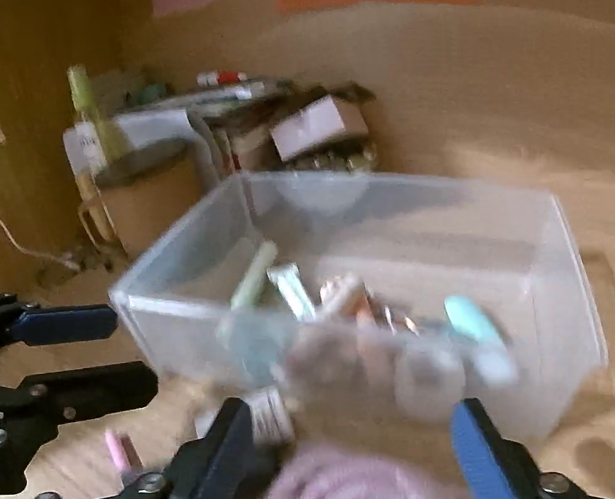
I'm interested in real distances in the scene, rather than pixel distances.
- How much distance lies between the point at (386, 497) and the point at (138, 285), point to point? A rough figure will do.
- around 18 cm
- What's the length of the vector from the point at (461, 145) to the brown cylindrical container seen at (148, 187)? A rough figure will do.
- around 30 cm
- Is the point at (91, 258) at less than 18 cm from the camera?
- nope
